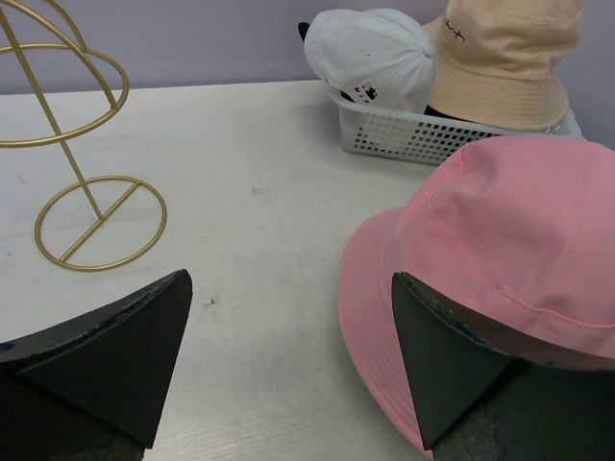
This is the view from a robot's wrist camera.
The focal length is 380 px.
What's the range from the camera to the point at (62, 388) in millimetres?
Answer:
Maybe 71 millimeters.
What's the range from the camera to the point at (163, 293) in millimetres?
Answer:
Maybe 120 millimeters.
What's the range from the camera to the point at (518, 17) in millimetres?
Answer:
Maybe 438 millimeters.
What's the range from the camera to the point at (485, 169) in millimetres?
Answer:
Maybe 231 millimeters.
